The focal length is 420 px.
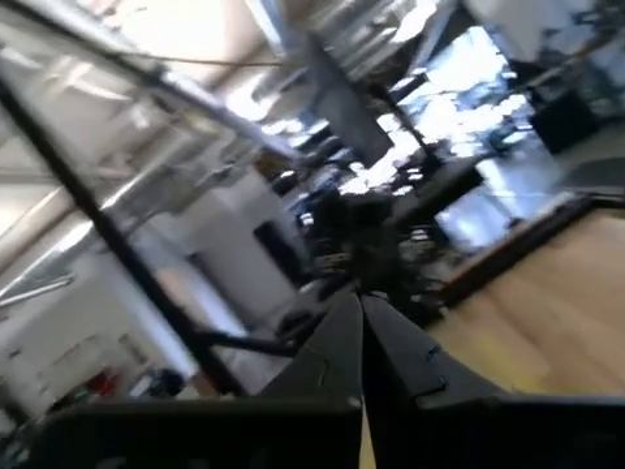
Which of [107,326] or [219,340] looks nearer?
[219,340]

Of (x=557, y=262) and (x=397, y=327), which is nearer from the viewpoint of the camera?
(x=397, y=327)

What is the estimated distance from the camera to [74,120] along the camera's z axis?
147.08 inches

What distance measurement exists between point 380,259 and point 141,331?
5020mm

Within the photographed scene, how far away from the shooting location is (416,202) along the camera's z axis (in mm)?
1138

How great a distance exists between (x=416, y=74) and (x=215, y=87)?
225.9cm

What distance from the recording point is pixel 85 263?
5.081 metres

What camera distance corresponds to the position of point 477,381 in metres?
0.064

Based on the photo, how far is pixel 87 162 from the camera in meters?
4.301

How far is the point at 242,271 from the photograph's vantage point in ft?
16.223

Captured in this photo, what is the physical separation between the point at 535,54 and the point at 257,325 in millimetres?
4247

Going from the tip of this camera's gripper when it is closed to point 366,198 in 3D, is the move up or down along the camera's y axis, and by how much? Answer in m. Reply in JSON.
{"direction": "up", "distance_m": 0.073}

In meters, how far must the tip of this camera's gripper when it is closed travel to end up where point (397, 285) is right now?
0.682

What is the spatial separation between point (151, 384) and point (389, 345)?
37.96 inches

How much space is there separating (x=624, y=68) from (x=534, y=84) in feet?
2.588

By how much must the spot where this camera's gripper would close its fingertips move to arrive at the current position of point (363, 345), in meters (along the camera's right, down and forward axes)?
(-0.003, 0.002, -0.028)

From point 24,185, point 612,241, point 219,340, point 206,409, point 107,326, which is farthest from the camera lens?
point 107,326

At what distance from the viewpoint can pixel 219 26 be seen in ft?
11.723

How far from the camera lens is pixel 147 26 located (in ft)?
9.853

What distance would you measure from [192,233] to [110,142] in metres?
1.286

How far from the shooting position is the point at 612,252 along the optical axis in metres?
0.552

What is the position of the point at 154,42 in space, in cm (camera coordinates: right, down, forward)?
(-118.5, -144.0, 318.1)

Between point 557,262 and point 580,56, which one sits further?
point 580,56

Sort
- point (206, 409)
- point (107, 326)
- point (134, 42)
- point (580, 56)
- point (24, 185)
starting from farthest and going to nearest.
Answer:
point (107, 326) → point (580, 56) → point (24, 185) → point (134, 42) → point (206, 409)

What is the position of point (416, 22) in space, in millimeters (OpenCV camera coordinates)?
(1178, -2402, 4768)

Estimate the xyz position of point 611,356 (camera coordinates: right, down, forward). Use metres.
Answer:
(0.285, 0.116, 0.392)

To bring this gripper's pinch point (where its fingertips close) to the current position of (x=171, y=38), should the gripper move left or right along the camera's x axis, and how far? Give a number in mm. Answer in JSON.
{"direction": "left", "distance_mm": 1096}
